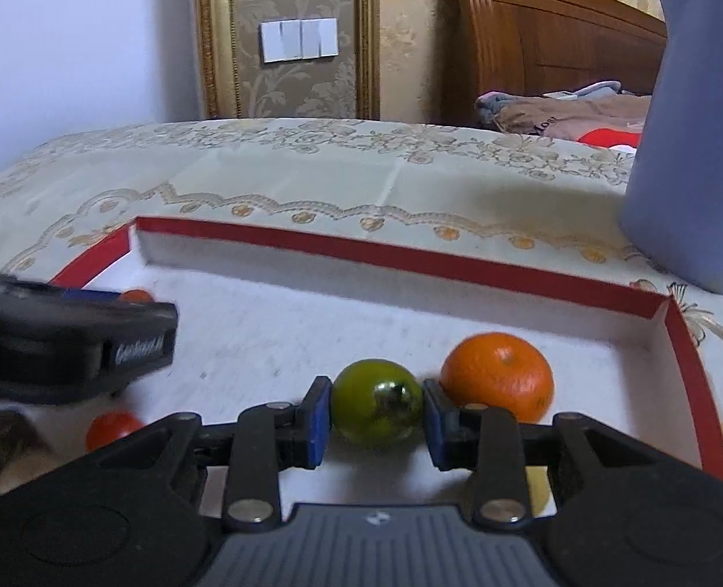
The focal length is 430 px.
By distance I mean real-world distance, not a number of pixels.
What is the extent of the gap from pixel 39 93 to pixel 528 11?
1.27 meters

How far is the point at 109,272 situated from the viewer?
9.24 inches

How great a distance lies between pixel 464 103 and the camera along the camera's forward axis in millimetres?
1029

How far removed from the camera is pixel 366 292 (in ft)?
0.74

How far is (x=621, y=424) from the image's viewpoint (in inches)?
6.17

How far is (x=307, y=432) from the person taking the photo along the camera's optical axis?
99 mm

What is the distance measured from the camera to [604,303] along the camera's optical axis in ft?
0.61

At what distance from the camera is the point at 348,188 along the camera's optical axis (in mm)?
354

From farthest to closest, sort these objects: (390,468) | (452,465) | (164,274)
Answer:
1. (164,274)
2. (390,468)
3. (452,465)

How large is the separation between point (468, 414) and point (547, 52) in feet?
4.35

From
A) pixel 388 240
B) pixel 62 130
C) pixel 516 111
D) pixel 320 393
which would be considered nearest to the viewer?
pixel 320 393

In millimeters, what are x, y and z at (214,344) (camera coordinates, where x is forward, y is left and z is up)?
(206, 73, -26)

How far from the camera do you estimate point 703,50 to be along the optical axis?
0.597 feet

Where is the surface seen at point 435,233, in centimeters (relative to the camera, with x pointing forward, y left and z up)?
(29.0, -5.0, 4.1)

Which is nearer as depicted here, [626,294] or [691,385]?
[691,385]

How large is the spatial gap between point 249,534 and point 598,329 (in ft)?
0.64

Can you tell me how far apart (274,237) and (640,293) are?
0.19m

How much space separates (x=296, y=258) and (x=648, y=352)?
0.632 ft

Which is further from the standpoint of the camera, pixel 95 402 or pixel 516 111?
pixel 516 111

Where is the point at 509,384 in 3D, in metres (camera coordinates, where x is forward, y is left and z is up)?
(0.140, -0.051, -0.031)

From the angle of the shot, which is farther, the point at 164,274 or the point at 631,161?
the point at 631,161

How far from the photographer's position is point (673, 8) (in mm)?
192

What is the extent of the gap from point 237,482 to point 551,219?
31.0 cm
